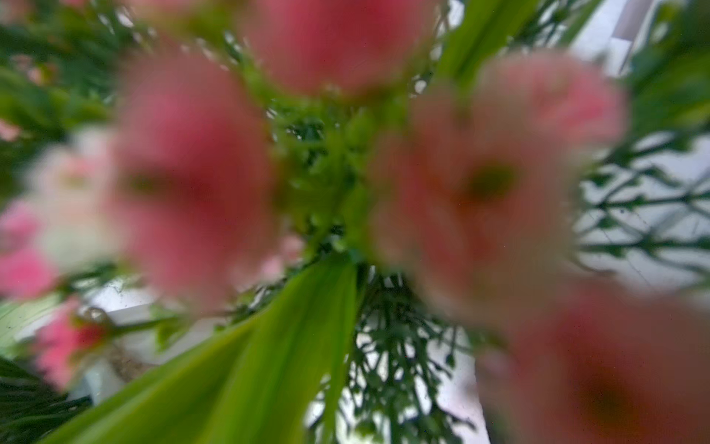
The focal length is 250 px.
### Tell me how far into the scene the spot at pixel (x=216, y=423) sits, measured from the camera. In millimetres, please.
The depth is 61 mm.

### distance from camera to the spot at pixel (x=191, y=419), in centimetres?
The camera is 6.7 cm from the spot at pixel (x=191, y=419).

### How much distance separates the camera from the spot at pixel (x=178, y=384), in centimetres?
The camera is 6.8 cm from the spot at pixel (x=178, y=384).

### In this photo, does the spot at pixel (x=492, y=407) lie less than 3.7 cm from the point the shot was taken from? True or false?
False

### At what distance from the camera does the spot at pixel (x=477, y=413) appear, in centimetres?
Roughly 14.3 cm.

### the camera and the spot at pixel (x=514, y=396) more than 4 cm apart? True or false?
True

